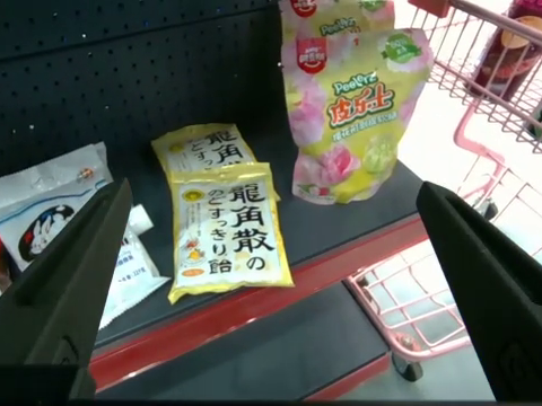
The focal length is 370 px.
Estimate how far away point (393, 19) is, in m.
0.525
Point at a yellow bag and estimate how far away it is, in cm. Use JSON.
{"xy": [230, 257], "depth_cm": 40.6}
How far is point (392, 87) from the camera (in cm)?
41.6
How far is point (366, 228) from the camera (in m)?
0.470
